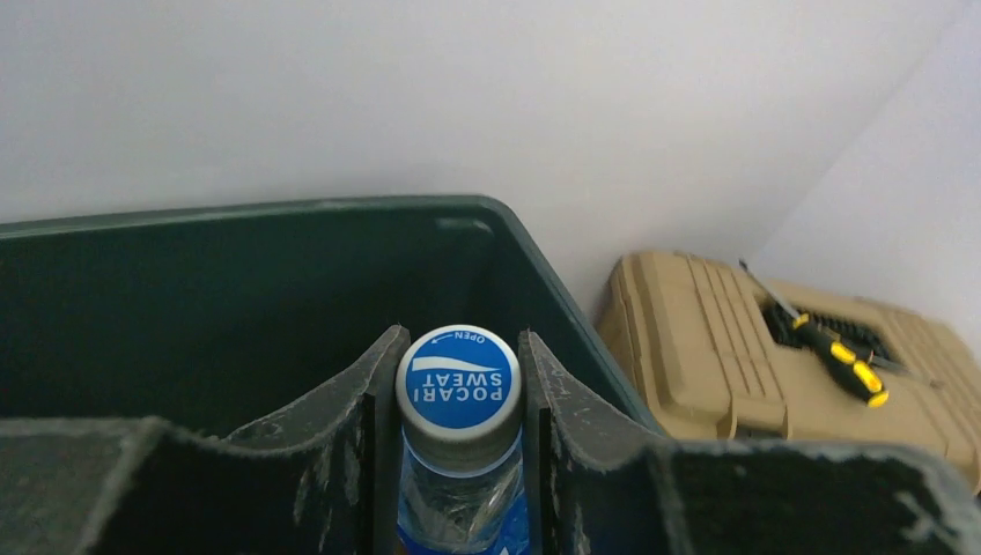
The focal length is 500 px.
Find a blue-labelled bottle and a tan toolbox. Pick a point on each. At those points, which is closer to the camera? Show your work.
Blue-labelled bottle: at (458, 382), depth ≈ 11.2 cm
Tan toolbox: at (730, 384), depth ≈ 45.1 cm
Depths: 11.2 < 45.1
Answer: blue-labelled bottle
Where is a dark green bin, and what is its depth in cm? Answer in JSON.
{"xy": [185, 315], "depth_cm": 28.4}
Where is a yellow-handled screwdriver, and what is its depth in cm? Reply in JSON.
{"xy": [849, 370], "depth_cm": 47.1}
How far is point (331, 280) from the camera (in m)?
0.315
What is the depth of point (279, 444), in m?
0.068
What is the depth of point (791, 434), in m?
0.439
